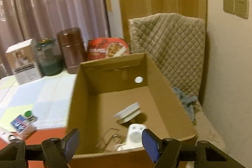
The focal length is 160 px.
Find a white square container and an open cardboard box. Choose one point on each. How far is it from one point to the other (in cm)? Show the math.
White square container: at (128, 114), depth ≈ 39.8 cm
Open cardboard box: at (164, 95), depth ≈ 36.7 cm
Difference across the image ≈ 9.7 cm
Depth difference = 39.8 - 36.7 = 3.1 cm
Distance = √(difference across the image² + depth difference²) = √(9.7² + 3.1²) = 10.2 cm
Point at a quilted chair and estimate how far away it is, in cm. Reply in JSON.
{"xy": [171, 42], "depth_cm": 72.9}
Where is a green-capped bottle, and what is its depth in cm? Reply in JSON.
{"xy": [28, 114], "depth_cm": 47.9}
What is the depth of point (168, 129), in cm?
37.8
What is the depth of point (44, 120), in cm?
49.3
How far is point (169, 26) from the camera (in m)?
0.690
